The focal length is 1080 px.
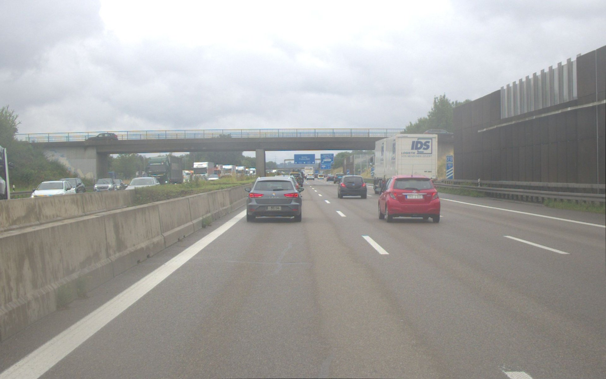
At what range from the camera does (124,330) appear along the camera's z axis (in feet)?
33.7

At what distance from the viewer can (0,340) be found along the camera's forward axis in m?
9.24

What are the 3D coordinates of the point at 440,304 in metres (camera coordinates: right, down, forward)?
(1.62, 1.37, 12.57)

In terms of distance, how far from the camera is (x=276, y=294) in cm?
1375

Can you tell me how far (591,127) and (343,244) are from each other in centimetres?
3241

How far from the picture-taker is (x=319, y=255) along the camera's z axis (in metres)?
19.9

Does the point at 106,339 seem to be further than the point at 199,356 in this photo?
Yes

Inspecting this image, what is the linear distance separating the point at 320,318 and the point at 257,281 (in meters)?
3.88

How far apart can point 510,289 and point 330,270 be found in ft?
11.3

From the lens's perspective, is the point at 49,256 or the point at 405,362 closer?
the point at 405,362

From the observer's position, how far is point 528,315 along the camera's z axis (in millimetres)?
11712

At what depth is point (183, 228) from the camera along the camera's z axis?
23389 mm

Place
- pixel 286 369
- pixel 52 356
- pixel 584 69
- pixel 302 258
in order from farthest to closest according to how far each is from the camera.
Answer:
pixel 584 69 > pixel 302 258 > pixel 52 356 > pixel 286 369

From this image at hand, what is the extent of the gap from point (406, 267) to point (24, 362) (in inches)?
381

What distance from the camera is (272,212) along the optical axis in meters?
32.0

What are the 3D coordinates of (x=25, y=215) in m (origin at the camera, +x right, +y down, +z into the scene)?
(-6.47, 0.70, 25.41)

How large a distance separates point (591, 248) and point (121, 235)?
10542 mm

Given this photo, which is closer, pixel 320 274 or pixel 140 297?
pixel 140 297

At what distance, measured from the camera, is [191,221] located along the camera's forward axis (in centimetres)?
2520

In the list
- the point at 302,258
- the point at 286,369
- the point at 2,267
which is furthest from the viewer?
the point at 302,258

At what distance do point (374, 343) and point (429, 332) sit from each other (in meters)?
0.91

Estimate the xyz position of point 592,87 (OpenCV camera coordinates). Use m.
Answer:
(14.10, -4.72, 52.29)

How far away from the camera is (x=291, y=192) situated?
105ft
